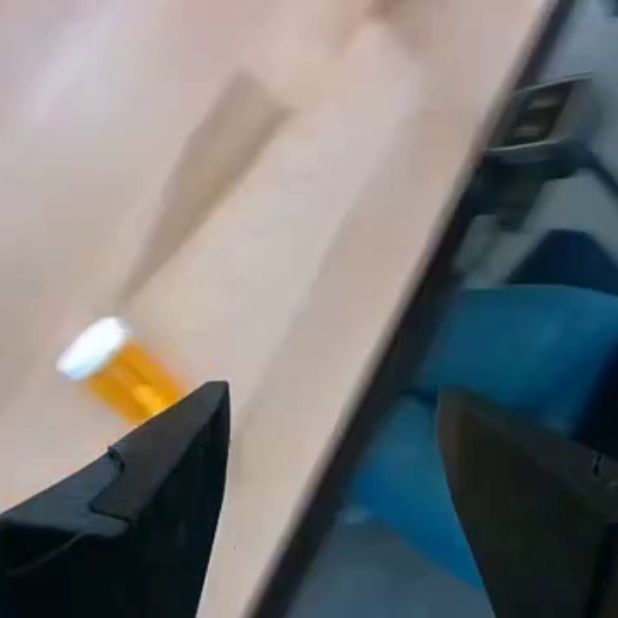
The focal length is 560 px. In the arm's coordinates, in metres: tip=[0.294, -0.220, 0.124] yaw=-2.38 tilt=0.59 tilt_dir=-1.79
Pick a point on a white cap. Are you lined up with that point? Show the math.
White cap: pixel (90, 352)
Spot straight below the gripper: (156, 351)
Gap right in the image ≈ -0.026 m
Gap up in the image ≈ 0.001 m
Image right, in the arm's axes = (cos(yaw), sin(yaw)) = (cos(-2.38), sin(-2.38)) = (-0.724, -0.690)
Image up, in the arm's axes = (-sin(yaw), cos(yaw)) = (0.690, -0.724)
Move = gap right × image right + gap up × image up = -0.026 × (-0.724, -0.690) + 0.001 × (0.690, -0.724) = (0.020, 0.017) m
New position = tip + move = (0.294, -0.220) + (0.020, 0.017) = (0.314, -0.203) m
Distance to move = √(0.020² + 0.017²) = 0.026 m
Lined up (within 0.02 m)? 0.026 ≥ 0.02, so no
